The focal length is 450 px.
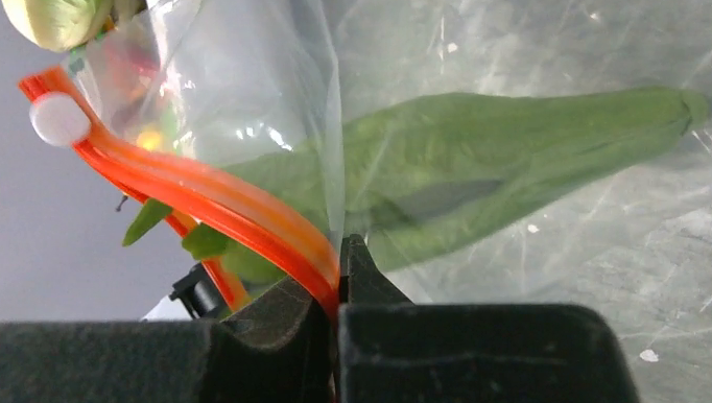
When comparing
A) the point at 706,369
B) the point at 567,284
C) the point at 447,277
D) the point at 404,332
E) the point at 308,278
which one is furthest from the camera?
the point at 447,277

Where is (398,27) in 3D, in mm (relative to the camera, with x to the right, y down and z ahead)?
(33, -137, 351)

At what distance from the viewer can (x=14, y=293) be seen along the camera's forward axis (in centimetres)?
66.4

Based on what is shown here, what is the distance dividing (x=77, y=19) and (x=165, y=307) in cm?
31.7

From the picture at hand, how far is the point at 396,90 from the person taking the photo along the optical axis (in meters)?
0.375

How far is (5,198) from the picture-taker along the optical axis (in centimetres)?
62.4

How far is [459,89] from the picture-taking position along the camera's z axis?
329 millimetres

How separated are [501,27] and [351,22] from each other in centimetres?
14.5

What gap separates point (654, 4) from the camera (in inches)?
8.84

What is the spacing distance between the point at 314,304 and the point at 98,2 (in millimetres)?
436

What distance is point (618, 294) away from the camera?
0.292 meters

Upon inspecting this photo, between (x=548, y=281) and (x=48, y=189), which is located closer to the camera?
(x=548, y=281)

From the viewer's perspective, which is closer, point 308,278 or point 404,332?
point 404,332

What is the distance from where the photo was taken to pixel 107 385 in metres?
0.031

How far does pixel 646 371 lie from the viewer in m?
0.296

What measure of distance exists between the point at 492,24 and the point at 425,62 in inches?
2.48

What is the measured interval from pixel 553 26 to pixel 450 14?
0.076 m

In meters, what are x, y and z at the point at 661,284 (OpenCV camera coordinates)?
(0.184, 0.050, 0.270)

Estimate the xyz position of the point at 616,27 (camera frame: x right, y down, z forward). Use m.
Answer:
(0.142, -0.095, 0.240)

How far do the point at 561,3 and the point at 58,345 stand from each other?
293mm

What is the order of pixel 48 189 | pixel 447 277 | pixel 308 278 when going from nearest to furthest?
pixel 308 278, pixel 447 277, pixel 48 189

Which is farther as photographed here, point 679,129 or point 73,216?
point 73,216

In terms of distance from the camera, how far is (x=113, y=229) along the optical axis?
73.5cm
